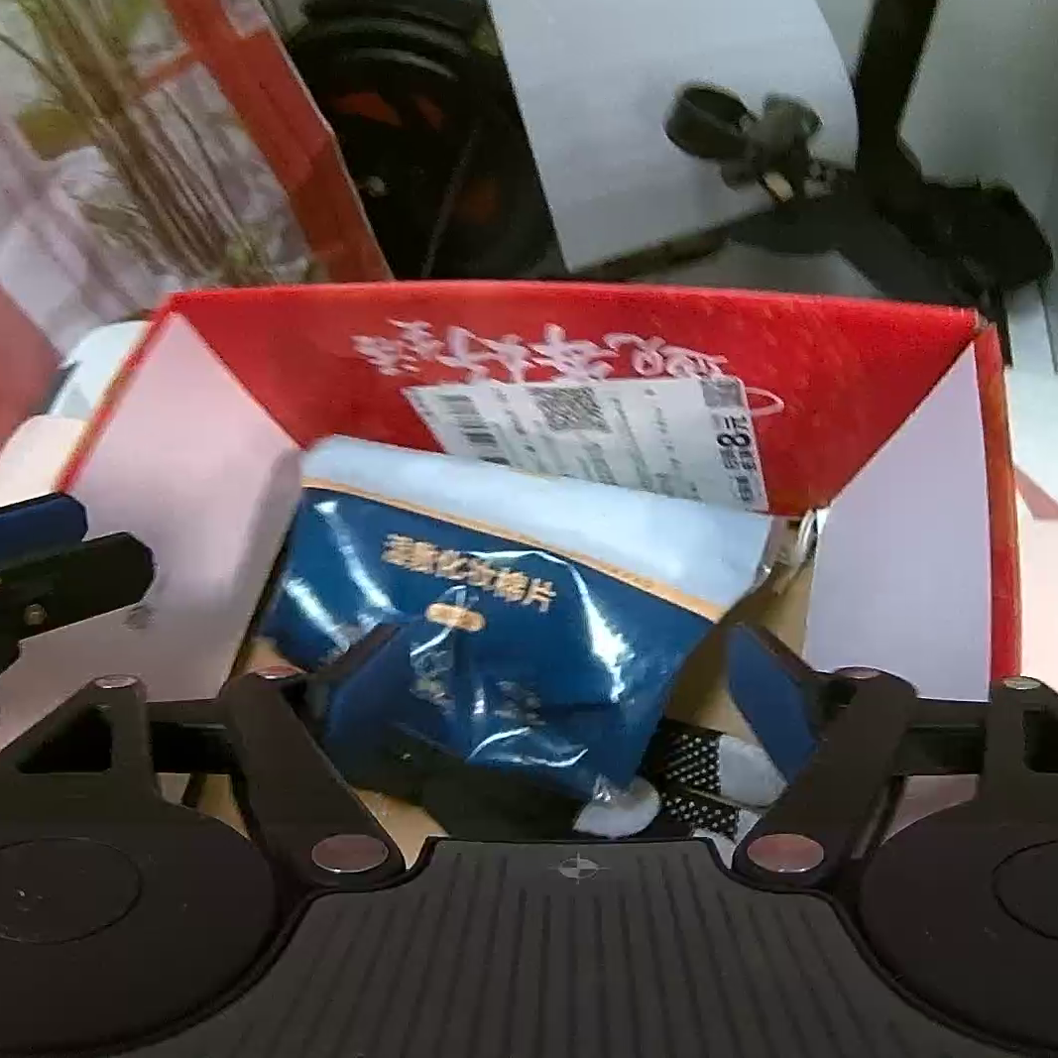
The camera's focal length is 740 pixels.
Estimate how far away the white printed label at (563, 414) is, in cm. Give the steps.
Real size ≈ 13.2 cm
Edge pixels: (406, 389), (756, 446)
Apparent size = √((756 - 406)² + (446 - 389)²) = 355 px
Depth = focal length × real size / apparent size = 740 × 13.2 / 355 = 27.5 cm
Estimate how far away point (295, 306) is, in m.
0.256
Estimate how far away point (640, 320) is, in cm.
22.0
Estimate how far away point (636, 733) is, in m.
0.211
